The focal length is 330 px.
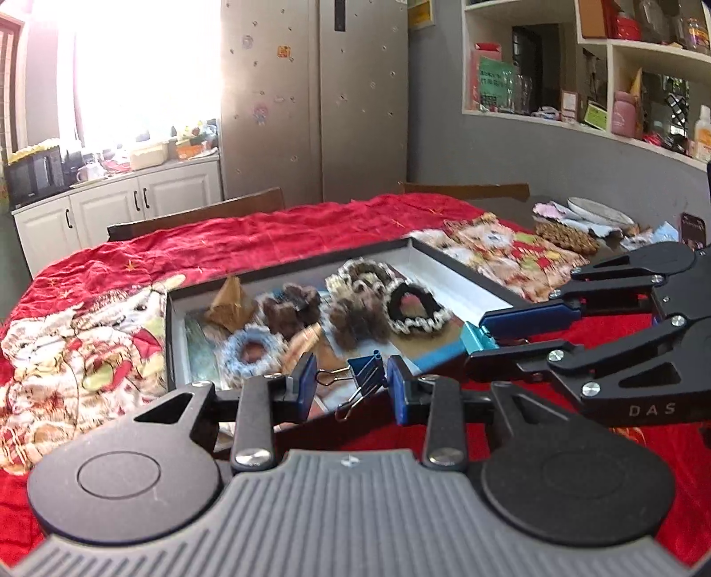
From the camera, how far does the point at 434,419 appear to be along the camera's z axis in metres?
0.08

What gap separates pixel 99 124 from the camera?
1.50m

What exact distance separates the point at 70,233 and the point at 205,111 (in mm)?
1093

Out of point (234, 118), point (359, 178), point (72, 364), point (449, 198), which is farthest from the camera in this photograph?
point (359, 178)

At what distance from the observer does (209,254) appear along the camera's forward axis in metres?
0.48

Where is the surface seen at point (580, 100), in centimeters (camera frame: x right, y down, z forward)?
(81.9, -65.0, 84.0)

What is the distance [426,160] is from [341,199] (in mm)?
481

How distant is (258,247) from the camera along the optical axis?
1.651 ft

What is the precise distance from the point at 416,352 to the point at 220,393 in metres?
0.21

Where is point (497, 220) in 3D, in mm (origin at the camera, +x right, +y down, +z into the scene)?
(284, -119, 591)

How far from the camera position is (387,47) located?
130.5cm

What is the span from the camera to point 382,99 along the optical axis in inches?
56.08

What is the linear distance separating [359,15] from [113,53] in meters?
1.61

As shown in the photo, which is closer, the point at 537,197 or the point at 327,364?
the point at 327,364

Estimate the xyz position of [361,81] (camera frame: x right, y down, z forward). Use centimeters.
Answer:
(4.8, -94.0, 134.3)

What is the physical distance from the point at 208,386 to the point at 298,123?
4.757 ft

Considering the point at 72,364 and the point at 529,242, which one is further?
the point at 529,242

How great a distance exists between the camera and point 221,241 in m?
0.51

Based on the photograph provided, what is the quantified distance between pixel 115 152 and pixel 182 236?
1.67 meters

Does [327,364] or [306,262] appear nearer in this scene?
[327,364]

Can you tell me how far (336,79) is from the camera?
1.30m

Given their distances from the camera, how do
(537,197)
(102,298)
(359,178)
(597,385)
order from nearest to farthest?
(597,385), (102,298), (537,197), (359,178)

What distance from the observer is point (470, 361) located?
157 mm
